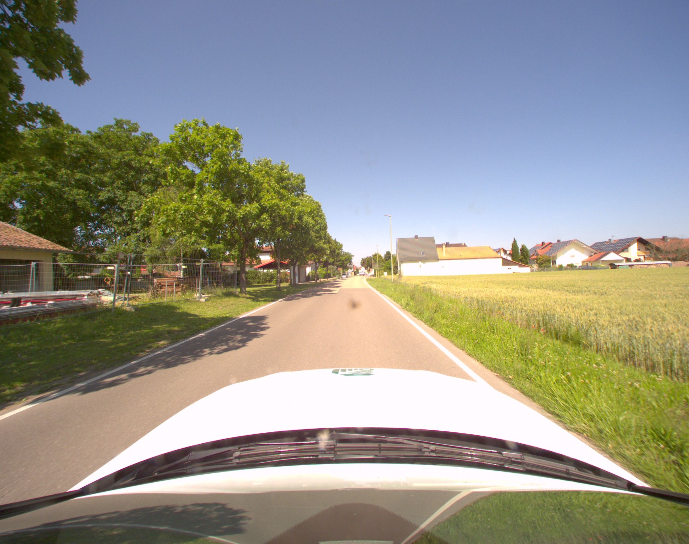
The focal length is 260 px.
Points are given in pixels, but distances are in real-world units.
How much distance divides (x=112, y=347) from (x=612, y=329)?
1008 cm

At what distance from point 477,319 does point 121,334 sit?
8.96 m

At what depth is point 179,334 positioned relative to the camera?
718cm

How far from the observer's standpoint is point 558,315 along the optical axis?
5986 millimetres

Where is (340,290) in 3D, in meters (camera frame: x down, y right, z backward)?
(1.69, -0.71, -21.91)

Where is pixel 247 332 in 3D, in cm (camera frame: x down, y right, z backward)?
(169, -282, -714)

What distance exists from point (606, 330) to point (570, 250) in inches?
3569

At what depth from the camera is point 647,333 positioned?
4.39 metres

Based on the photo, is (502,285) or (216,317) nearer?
(216,317)

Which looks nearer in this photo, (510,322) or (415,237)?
(510,322)

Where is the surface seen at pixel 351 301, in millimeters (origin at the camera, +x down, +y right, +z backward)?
(1584, 117, -13338)

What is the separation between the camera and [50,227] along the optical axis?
2070 cm

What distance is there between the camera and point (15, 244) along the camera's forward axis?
15.5 meters

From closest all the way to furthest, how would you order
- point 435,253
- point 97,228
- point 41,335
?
1. point 41,335
2. point 97,228
3. point 435,253

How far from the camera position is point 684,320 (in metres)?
4.51

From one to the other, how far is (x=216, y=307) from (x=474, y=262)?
61193 mm

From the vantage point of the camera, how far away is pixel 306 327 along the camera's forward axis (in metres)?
7.33

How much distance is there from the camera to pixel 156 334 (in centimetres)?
694

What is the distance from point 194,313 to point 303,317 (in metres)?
4.42

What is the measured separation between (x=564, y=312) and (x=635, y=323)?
129 centimetres

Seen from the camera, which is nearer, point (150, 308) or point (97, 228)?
point (150, 308)

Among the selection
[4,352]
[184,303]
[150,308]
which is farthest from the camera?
[184,303]

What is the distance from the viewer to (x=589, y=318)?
533cm
